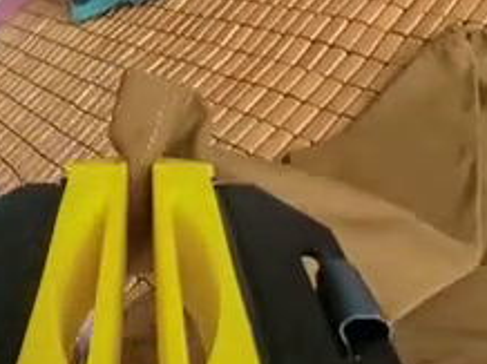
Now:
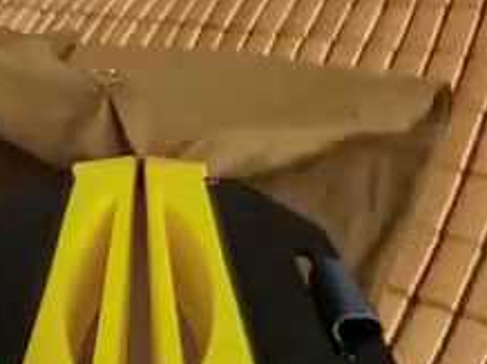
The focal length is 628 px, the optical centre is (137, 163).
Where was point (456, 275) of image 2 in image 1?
out of view
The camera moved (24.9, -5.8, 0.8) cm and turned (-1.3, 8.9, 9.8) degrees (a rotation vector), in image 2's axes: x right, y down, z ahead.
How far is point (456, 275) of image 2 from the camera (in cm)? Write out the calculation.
Same point in image 1: out of view, so can't triangulate
Depth: about 28.1 cm
